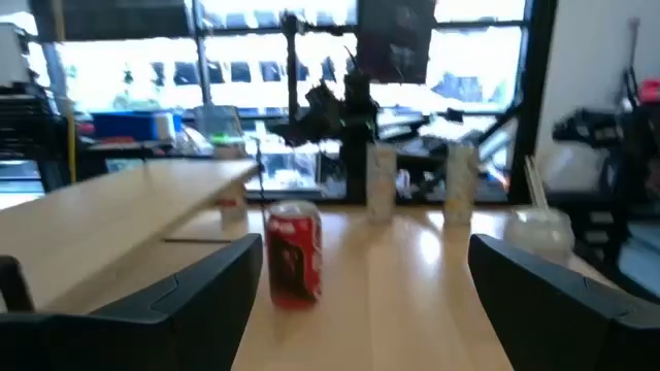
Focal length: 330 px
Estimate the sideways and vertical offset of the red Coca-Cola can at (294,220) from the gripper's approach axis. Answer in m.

Move the gripper 0.054 m to the left and 0.102 m down.

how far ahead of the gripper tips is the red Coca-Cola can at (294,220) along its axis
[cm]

I'd say 23.7 cm.

